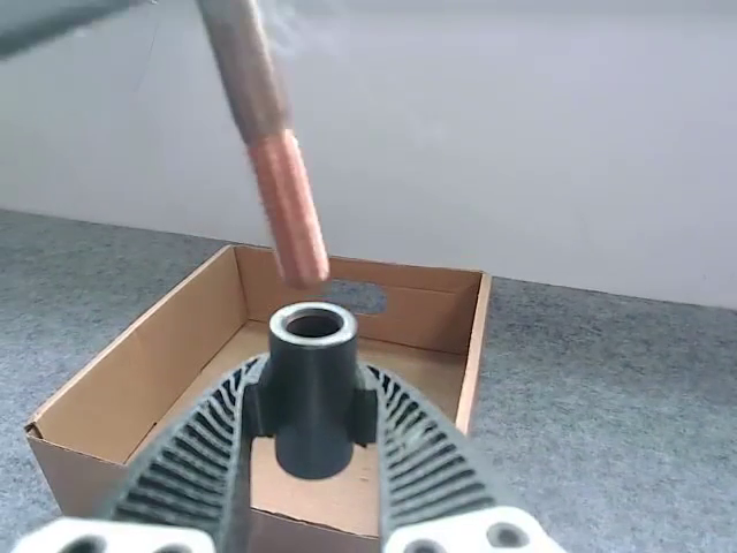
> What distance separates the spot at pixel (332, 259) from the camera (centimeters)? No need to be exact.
Somewhere near 37 centimeters.
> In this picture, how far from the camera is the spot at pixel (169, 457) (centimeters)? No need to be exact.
It's 9 centimeters away.
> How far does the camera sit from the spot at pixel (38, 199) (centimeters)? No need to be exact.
Close to 62 centimeters.
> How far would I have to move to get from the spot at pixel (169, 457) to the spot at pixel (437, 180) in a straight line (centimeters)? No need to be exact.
Estimated: 37 centimeters.
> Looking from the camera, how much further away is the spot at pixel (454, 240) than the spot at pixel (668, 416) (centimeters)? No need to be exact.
That's about 14 centimeters.
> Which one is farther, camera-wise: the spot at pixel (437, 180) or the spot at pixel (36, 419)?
That's the spot at pixel (437, 180).
